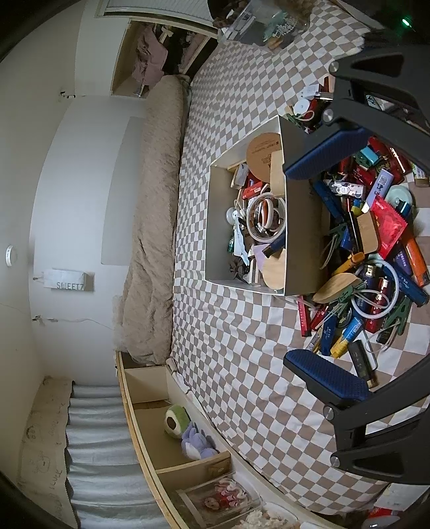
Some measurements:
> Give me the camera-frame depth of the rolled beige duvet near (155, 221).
1058 millimeters
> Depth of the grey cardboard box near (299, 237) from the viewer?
284 millimeters
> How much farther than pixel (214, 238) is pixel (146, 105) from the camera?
583 millimeters
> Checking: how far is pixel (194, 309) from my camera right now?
815 millimeters
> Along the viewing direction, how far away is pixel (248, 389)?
465 millimeters
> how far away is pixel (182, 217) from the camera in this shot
1012 millimeters
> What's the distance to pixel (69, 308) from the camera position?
1027 millimeters
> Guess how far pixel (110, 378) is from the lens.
1145 millimeters
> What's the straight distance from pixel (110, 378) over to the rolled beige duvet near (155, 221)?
1171 millimeters
